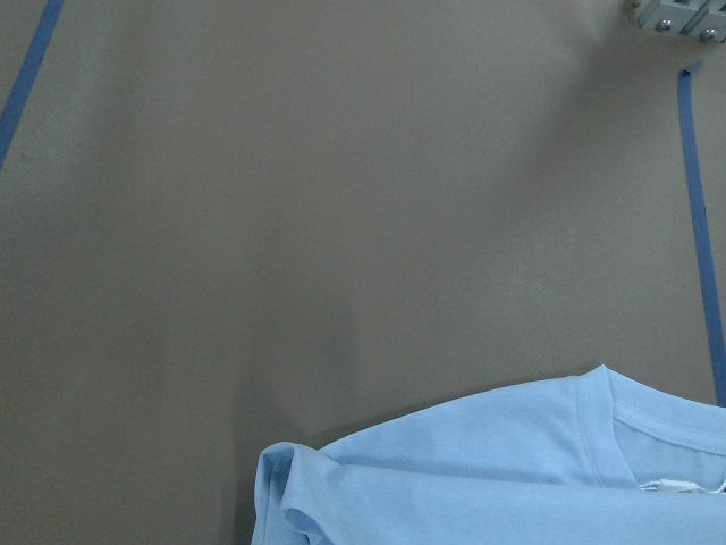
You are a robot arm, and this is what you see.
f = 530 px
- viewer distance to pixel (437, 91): 32.5 centimetres.
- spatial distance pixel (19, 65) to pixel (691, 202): 40.1 centimetres.
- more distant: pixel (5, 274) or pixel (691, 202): Pixel (691, 202).
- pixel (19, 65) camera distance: 29.5 centimetres.
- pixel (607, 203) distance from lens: 31.4 centimetres.
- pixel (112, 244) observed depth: 26.8 centimetres.
